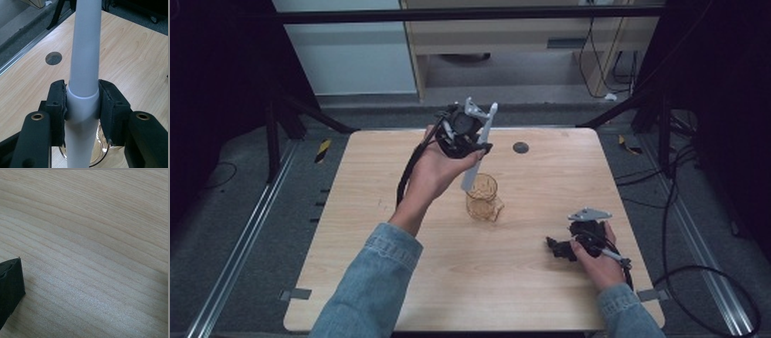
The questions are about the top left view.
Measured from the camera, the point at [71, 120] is 9.6 centimetres away.
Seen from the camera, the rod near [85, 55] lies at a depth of 8.2 centimetres.
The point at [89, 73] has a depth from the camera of 8.5 centimetres.
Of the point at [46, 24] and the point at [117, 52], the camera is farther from the point at [46, 24].
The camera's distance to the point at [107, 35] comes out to 46.2 centimetres.
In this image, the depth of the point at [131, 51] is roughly 43.0 centimetres.
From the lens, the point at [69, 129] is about 10.3 centimetres away.
